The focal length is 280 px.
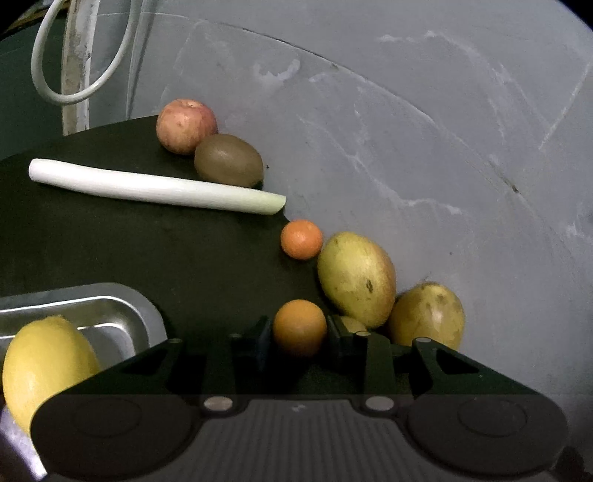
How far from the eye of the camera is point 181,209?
0.211 m

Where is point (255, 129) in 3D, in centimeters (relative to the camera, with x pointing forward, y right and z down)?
(23.9, -4.3, -12.1)

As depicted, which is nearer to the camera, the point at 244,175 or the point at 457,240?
the point at 457,240

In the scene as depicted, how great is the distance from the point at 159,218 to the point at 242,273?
0.268 ft

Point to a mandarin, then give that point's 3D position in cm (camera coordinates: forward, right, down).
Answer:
(301, 238), at (20.6, 0.1, -1.5)

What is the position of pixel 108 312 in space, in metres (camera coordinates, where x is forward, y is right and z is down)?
(0.131, -0.112, 0.031)

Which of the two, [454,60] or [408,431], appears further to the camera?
[454,60]

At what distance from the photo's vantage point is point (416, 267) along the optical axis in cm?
19.1

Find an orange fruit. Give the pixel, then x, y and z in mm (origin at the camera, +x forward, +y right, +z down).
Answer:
[299,326], at (146, -1, 37)

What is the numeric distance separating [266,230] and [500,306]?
7.65 inches

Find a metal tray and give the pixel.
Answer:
[111,308]

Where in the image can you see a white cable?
[74,98]

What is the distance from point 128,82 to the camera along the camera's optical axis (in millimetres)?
392

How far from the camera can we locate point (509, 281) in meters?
0.145

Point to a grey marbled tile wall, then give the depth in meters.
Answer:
(408,130), 0.155 meters

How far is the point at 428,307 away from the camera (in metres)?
0.156

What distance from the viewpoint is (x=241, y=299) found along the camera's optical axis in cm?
18.2

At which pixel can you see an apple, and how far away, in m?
(185, 126), 0.227 m

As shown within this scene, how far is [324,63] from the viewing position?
16.8 cm

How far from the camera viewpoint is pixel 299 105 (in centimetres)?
19.9

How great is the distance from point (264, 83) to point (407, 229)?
0.574ft

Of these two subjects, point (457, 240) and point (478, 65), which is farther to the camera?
point (457, 240)

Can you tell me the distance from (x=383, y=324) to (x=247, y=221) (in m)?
0.137
